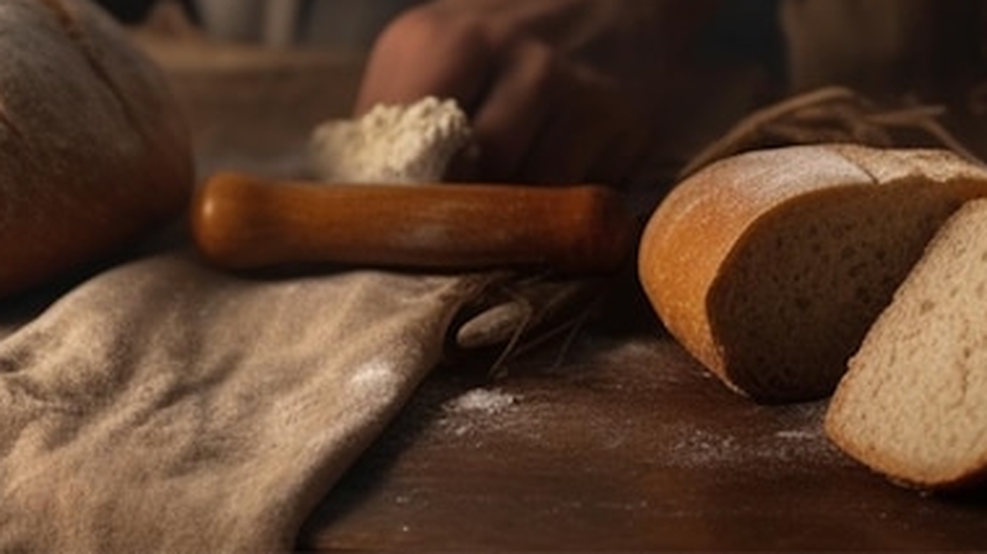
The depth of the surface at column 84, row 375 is 1.40 m.
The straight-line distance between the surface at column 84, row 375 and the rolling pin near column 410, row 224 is 0.17 m.
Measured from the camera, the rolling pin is 1.51 m away.
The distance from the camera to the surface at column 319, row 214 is 1.52 m.
